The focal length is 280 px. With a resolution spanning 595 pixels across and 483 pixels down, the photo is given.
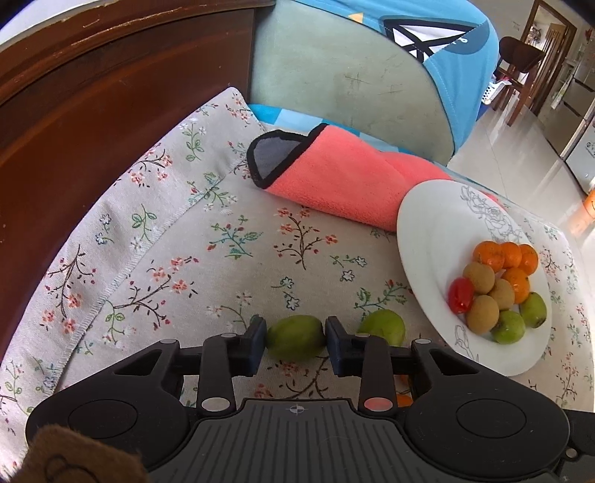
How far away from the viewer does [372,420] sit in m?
0.055

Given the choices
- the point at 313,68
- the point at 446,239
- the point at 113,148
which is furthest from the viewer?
the point at 313,68

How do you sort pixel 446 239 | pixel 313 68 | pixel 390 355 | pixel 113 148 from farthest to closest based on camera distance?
pixel 313 68, pixel 446 239, pixel 113 148, pixel 390 355

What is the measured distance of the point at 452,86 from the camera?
255mm

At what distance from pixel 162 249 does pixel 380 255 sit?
0.574ft

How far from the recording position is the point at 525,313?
0.188 meters

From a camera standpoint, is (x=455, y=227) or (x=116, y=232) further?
(x=455, y=227)

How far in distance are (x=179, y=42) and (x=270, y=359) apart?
26.9 centimetres

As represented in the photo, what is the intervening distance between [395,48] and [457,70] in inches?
3.22

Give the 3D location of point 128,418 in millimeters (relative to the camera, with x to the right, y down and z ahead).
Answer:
(-41, 39, 50)

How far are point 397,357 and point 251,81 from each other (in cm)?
41.2

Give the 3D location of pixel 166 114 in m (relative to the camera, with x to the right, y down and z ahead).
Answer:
(-0.123, -0.134, 0.215)

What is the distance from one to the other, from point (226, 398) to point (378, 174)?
231 millimetres

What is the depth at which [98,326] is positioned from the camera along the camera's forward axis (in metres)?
0.154

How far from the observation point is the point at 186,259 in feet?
0.635

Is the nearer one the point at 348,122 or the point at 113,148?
the point at 113,148

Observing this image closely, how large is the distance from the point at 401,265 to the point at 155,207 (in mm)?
208

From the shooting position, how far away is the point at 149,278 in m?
0.181

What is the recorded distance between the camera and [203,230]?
212 millimetres

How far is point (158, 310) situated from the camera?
0.551 ft

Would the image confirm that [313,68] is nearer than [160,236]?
No

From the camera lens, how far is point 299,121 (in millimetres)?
339

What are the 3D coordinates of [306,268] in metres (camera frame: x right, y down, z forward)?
(0.006, 0.008, 0.202)
